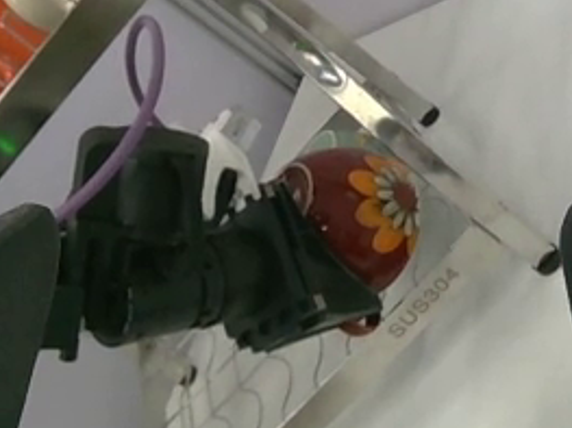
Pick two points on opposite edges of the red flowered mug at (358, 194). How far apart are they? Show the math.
Real span ≈ 9.4 cm
Endpoints: (325, 151), (408, 259)
Span in the image = √((408 - 325)² + (259 - 151)²) = 136 px
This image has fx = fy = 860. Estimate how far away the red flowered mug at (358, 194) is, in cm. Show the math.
Distance = focal length · real span / span in the image = 860 · 9.4 / 136 = 59.4 cm
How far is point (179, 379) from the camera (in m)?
0.86
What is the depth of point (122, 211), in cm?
46.1
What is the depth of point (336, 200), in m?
0.56
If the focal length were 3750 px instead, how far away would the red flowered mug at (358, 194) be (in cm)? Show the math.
Distance = focal length · real span / span in the image = 3750 · 9.4 / 136 = 259.2 cm
